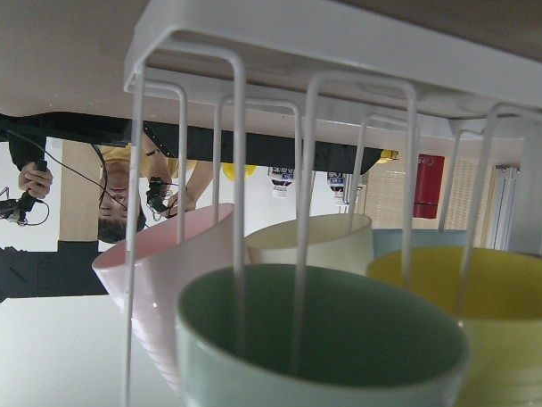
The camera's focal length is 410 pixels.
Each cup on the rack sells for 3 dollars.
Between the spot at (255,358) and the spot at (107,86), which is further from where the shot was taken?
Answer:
spot at (107,86)
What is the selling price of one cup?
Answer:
3 dollars
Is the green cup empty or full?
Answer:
Empty
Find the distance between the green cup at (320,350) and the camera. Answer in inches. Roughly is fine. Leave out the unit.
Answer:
6
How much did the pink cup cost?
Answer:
Can't tell from the photo
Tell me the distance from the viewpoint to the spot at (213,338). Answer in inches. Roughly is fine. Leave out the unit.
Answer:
5
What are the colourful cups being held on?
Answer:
They are on a white rack with upright wire prongs.
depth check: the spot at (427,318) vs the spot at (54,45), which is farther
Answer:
spot at (54,45)
